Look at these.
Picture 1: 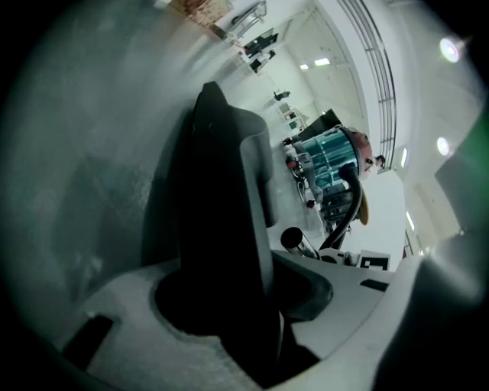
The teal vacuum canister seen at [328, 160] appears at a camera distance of 46cm.
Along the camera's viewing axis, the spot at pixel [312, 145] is 51cm out.
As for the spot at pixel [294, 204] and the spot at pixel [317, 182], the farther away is the spot at pixel [317, 182].
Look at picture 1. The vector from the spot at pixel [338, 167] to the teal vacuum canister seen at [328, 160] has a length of 6cm.
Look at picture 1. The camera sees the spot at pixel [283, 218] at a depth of 31cm.
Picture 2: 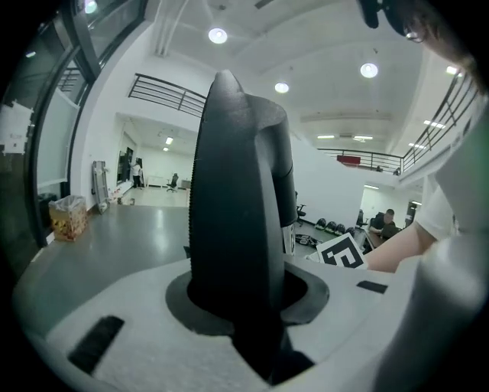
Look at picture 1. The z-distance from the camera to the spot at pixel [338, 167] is 45cm.
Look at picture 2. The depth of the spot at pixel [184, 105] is 283cm.
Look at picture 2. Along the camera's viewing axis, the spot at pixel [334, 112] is 466cm out.
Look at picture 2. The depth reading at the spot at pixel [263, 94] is 449cm.
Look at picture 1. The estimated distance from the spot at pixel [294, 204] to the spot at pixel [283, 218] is 15cm.
